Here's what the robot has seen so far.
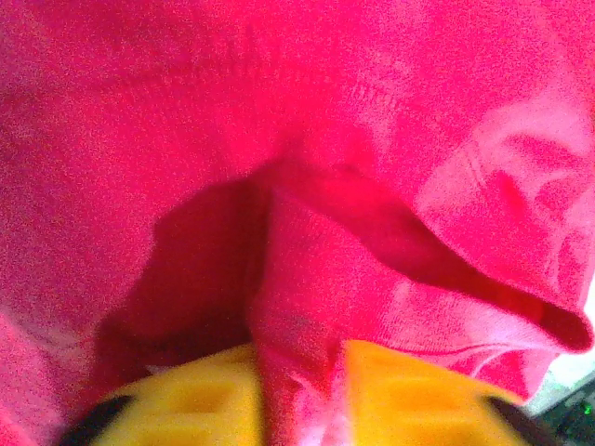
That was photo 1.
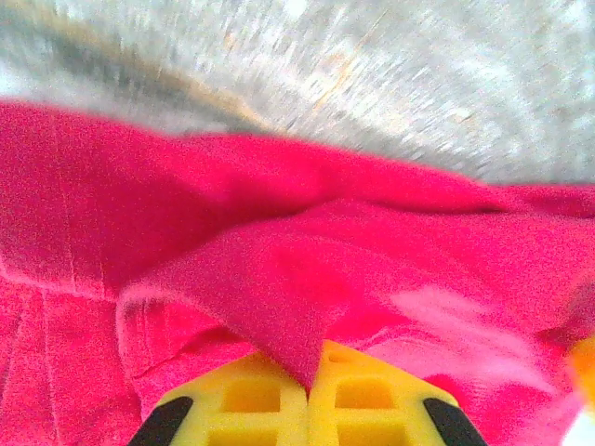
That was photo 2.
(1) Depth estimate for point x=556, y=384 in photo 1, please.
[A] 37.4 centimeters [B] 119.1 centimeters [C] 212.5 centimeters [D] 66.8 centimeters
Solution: A
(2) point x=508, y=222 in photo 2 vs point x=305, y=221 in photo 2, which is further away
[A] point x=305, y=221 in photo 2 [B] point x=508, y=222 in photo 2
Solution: B
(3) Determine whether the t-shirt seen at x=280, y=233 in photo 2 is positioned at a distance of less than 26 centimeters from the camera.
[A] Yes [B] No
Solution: A
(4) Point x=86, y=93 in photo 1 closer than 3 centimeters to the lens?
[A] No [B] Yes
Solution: A
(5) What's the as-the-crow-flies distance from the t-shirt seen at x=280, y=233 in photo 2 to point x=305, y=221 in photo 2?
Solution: 1.2 centimeters
